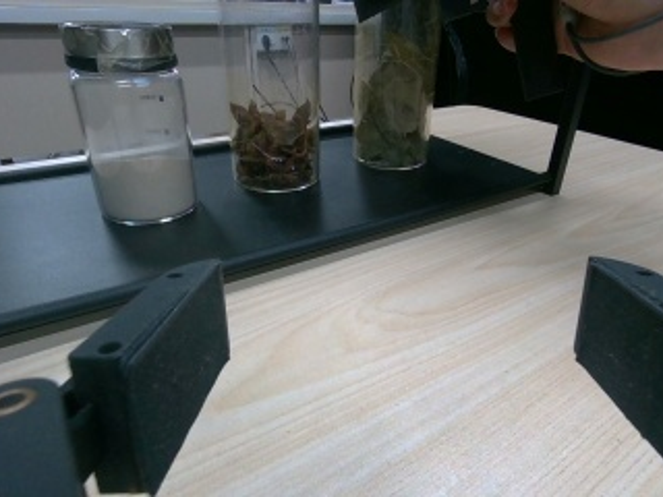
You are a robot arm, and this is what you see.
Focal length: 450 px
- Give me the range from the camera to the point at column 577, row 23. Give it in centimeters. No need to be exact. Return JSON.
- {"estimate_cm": 25}
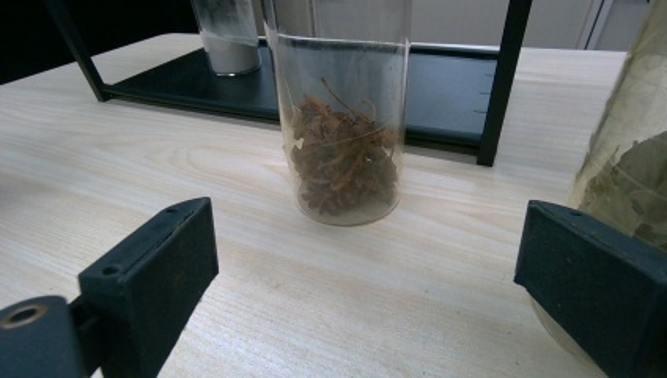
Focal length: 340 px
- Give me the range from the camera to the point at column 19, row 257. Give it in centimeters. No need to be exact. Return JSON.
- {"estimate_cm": 18}
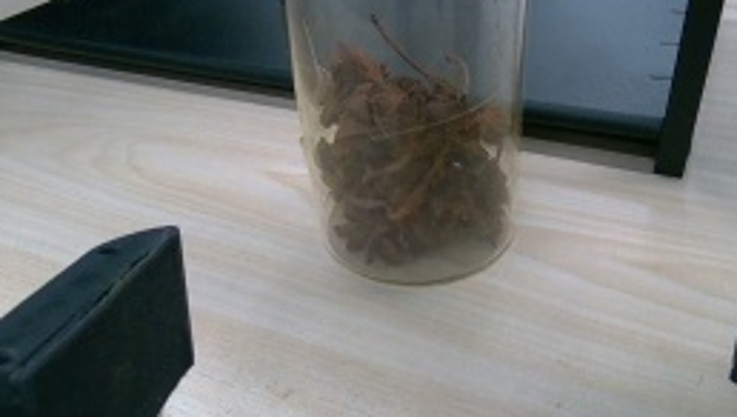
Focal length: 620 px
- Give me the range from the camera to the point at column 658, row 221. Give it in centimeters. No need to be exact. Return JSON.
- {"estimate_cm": 20}
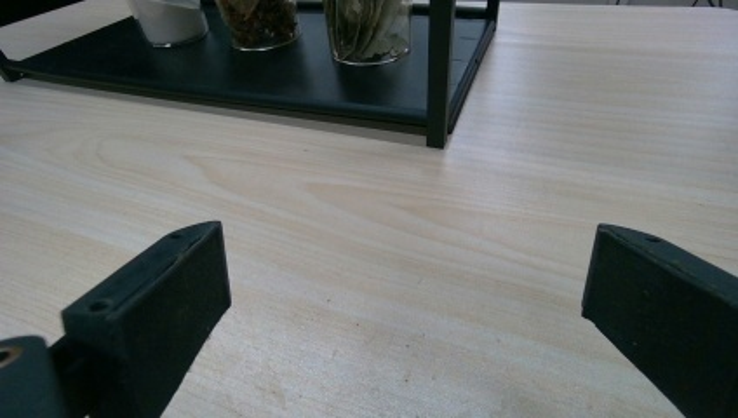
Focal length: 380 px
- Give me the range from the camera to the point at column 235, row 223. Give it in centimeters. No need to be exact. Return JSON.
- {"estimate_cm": 18}
